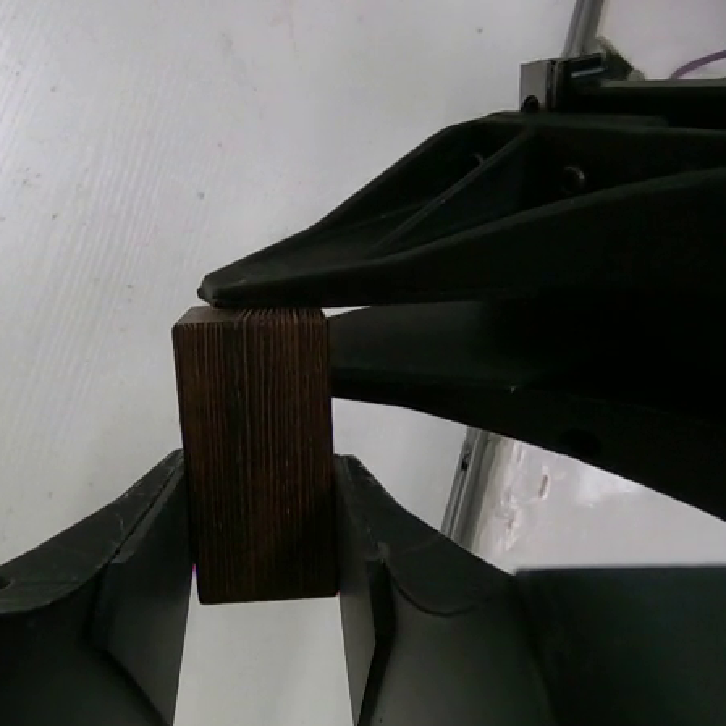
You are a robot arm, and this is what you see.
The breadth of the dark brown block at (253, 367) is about 3 cm.
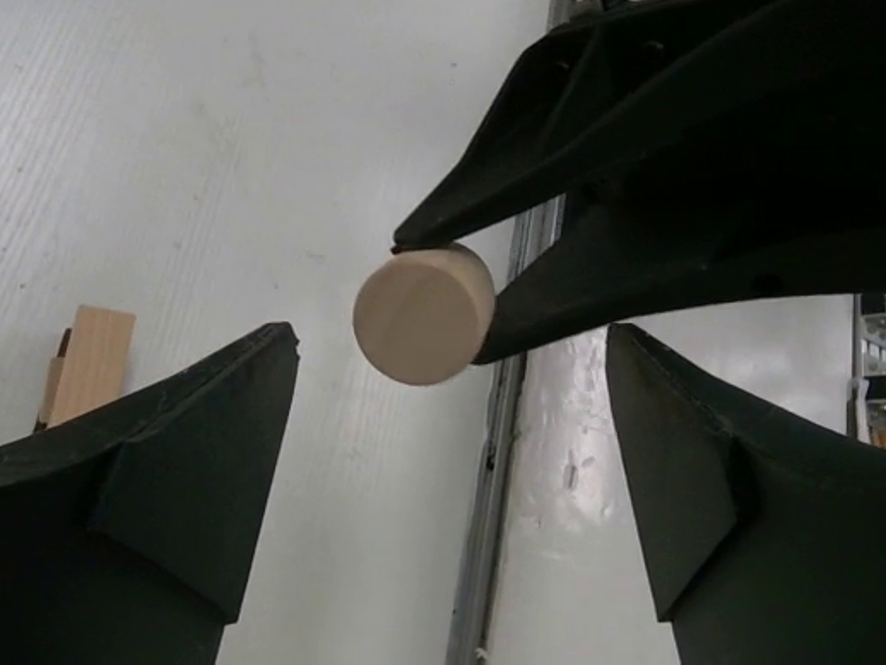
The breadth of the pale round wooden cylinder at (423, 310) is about 3 cm.
